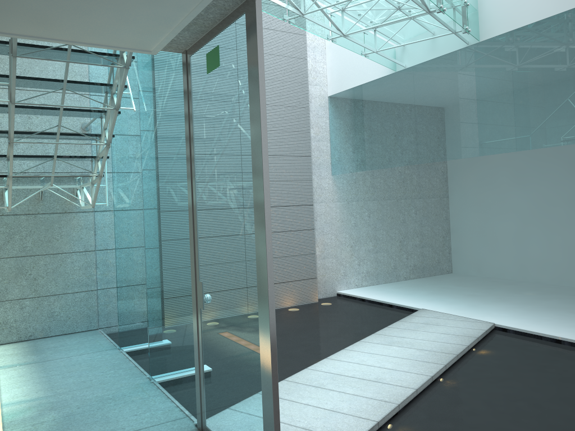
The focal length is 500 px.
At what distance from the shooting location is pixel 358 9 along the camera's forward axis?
4434mm

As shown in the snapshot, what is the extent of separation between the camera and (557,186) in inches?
253

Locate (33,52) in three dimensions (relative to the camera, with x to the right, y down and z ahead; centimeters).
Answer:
(-148, -85, 291)

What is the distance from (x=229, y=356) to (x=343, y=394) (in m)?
1.08

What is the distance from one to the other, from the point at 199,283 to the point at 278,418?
2.92 ft

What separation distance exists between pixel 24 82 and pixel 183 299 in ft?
6.00

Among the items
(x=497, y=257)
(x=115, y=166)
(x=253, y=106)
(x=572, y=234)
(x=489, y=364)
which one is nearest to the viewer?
(x=253, y=106)

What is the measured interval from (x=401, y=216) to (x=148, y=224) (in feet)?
15.7

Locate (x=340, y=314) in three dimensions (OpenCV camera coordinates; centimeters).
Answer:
(59, 130, 558)

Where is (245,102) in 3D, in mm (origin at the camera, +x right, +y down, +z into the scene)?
(-177, -403, 2102)

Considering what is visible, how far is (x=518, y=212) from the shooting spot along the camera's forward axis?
6910mm

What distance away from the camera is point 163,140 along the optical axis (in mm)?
3090

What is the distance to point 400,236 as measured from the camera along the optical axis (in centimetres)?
736

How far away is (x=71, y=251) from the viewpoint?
197 inches

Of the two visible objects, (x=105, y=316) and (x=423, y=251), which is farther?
(x=423, y=251)

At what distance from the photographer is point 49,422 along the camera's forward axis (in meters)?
2.86

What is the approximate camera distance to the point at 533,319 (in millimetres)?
4726

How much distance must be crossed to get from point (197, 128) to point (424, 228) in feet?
18.8

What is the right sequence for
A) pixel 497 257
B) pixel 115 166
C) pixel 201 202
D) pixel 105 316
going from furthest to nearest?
pixel 497 257 > pixel 105 316 > pixel 115 166 > pixel 201 202

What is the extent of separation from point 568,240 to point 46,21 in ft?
20.9

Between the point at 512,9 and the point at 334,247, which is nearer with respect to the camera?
the point at 512,9

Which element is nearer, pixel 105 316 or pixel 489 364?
pixel 489 364

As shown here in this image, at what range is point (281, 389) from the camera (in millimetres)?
3210
